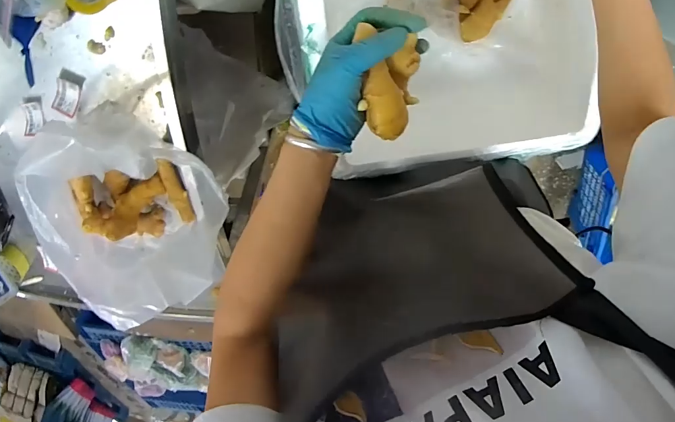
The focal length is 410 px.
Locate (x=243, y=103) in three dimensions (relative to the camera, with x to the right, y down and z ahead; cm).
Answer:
(-21.3, -22.6, 85.6)

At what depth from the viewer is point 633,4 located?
0.25 metres

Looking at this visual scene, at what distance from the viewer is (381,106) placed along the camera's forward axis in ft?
1.19

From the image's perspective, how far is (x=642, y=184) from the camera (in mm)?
219

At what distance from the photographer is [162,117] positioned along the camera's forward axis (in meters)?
0.54

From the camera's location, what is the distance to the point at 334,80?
337mm

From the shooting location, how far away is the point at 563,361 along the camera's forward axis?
17.2cm

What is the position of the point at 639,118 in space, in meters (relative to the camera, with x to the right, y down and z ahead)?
(0.279, -0.078, 0.295)

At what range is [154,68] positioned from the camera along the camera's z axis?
0.50 metres

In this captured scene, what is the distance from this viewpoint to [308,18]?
0.37 m

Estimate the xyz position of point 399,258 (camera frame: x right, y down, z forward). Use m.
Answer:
(0.043, 0.033, 0.282)

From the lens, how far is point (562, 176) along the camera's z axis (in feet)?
5.24
